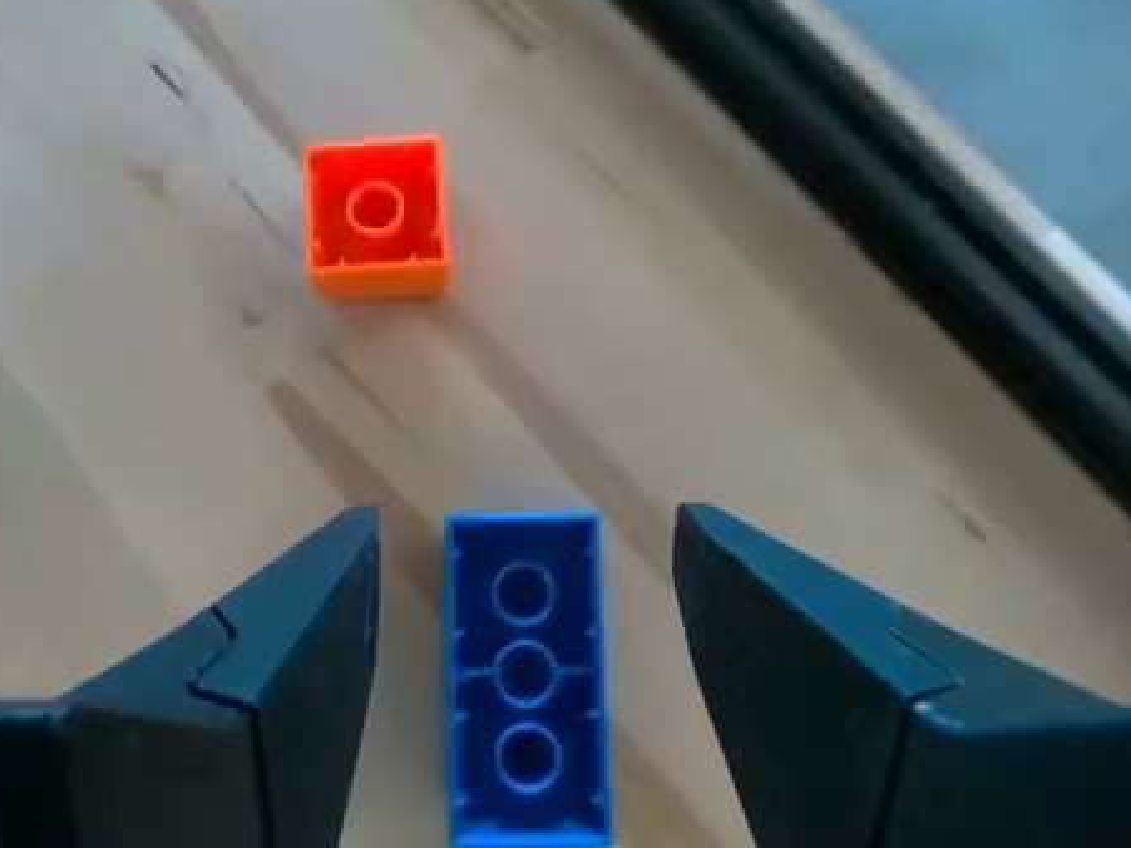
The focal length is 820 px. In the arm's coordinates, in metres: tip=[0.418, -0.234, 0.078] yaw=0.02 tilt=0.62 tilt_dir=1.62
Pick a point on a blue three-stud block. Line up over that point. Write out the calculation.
Blue three-stud block: pixel (522, 673)
Going straight down, the gripper lands at: (516, 566)
Error right in the image: about 0.001 m
Error up in the image: about -0.021 m
Image right, in the arm's axes = (cos(yaw), sin(yaw)) = (cos(0.02), sin(0.02)) = (1.000, 0.020)
Image up, in the arm's axes = (-sin(yaw), cos(yaw)) = (-0.020, 1.000)
Move = error right * image right + error up * image up = 0.001 * (1.000, 0.020) + (-0.021) * (-0.020, 1.000) = (0.001, -0.021) m
New position = tip + move = (0.418, -0.234) + (0.001, -0.021) = (0.419, -0.255) m
Length of the move = sqrt(0.001^2 + (-0.021)^2) = 0.021 m
Lined up already (within 0.02 m)? 0.021 >= 0.02, so no
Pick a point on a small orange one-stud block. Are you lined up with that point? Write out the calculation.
Small orange one-stud block: pixel (372, 212)
Going straight down, the gripper lands at: (516, 566)
Error right in the image: about -0.032 m
Error up in the image: about 0.080 m
Image right, in the arm's axes = (cos(yaw), sin(yaw)) = (cos(0.02), sin(0.02)) = (1.000, 0.020)
Image up, in the arm's axes = (-sin(yaw), cos(yaw)) = (-0.020, 1.000)
Move = error right * image right + error up * image up = -0.032 * (1.000, 0.020) + 0.080 * (-0.020, 1.000) = (-0.034, 0.079) m
New position = tip + move = (0.418, -0.234) + (-0.034, 0.079) = (0.384, -0.155) m
Length of the move = sqrt((-0.034)^2 + 0.079^2) = 0.086 m
Lined up (within 0.02 m)? 0.086 >= 0.02, so no
